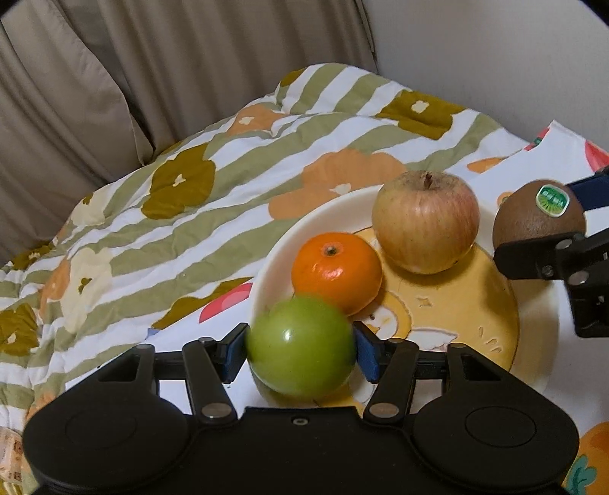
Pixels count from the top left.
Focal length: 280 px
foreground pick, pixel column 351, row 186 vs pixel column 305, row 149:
Pixel column 351, row 186.
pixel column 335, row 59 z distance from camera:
103.9 cm.
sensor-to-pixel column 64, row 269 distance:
67.5 cm.
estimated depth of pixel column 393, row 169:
52.8 cm.
